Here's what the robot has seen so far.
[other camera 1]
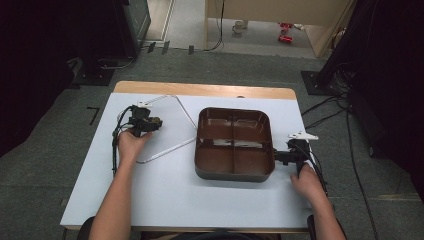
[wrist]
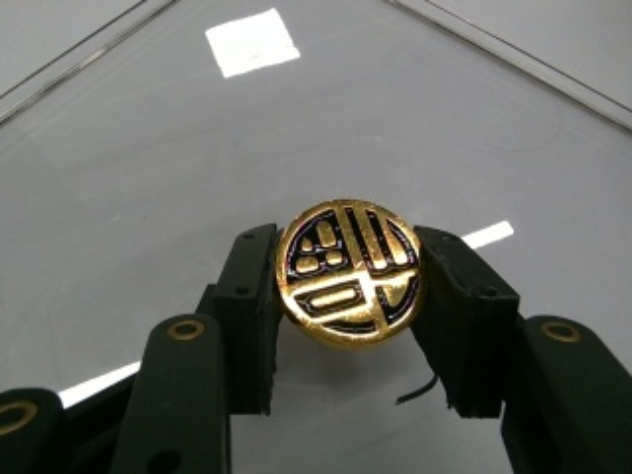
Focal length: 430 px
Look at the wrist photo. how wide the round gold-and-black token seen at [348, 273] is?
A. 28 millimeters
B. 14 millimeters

A

